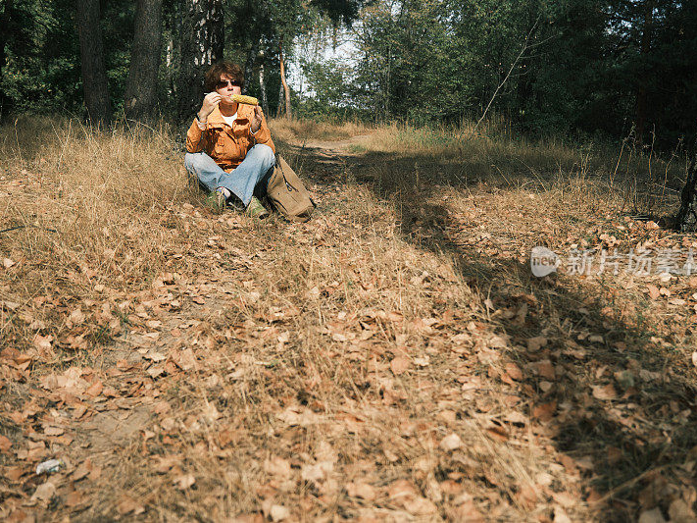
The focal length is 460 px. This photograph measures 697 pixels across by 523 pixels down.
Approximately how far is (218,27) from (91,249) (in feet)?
14.0

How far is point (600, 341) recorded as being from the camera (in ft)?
9.29

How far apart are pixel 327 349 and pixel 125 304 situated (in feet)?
5.40

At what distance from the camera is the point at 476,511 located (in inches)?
72.8

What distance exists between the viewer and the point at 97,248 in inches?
150

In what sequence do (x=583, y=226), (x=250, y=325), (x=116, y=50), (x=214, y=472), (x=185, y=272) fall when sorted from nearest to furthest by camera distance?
(x=214, y=472)
(x=250, y=325)
(x=185, y=272)
(x=583, y=226)
(x=116, y=50)

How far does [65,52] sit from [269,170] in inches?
507

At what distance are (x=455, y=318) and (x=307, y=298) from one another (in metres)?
1.08

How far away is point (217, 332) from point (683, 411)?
273cm

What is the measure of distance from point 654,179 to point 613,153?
1921 millimetres

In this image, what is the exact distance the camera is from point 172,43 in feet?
78.8

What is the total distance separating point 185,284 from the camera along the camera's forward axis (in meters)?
3.81

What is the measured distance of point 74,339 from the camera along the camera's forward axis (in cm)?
309

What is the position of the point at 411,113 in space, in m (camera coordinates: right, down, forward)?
(2.40, -5.65, 17.50)

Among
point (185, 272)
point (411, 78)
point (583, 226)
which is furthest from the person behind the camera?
point (411, 78)

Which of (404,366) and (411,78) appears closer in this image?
(404,366)

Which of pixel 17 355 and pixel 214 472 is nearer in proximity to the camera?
pixel 214 472

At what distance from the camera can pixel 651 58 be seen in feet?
31.3

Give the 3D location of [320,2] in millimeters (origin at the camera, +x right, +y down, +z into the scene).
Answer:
(-1082, -9901, 17585)

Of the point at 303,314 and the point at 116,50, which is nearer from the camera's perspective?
the point at 303,314

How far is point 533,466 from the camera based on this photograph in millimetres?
2002

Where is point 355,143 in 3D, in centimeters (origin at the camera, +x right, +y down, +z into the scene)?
(18, -303, 1181)

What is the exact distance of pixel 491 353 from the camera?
2740mm
